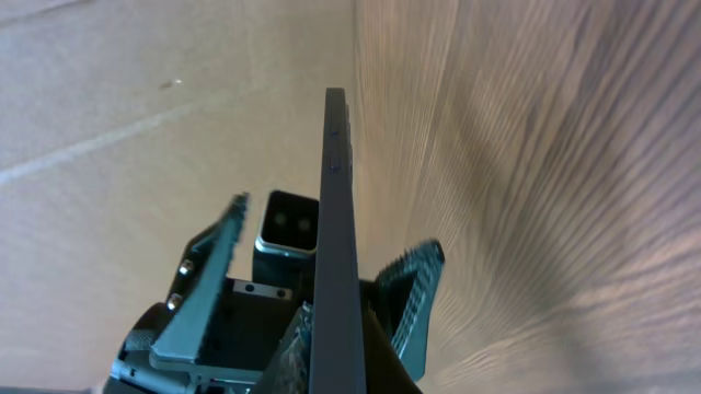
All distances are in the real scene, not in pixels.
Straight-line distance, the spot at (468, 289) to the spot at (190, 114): 425 millimeters.
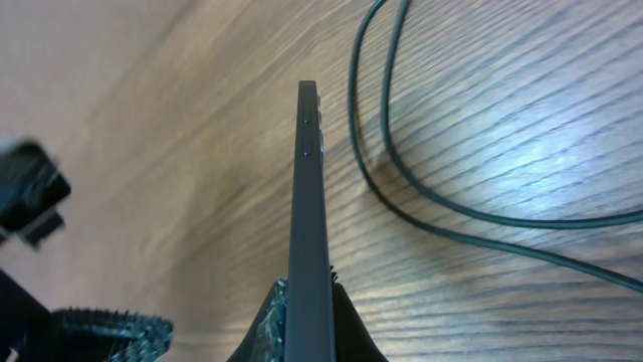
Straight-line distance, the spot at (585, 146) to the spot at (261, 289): 251 millimeters.
